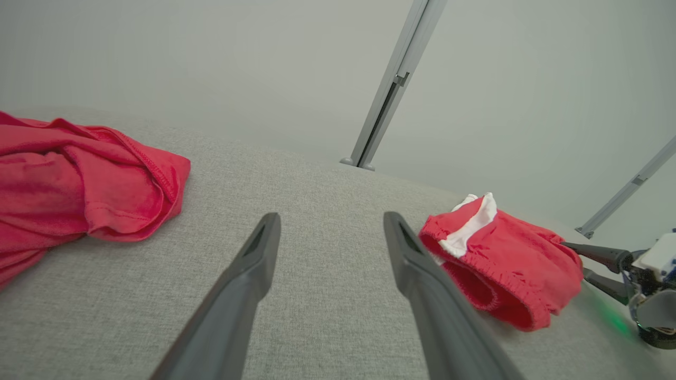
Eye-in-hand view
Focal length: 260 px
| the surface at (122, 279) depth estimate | 157 mm |
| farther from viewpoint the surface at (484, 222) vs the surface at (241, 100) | the surface at (241, 100) |
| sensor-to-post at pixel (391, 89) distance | 674 mm |
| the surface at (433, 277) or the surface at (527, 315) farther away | the surface at (527, 315) |
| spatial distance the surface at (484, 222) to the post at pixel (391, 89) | 509 mm |
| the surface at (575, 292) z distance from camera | 244 mm |
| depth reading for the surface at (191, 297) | 163 mm |
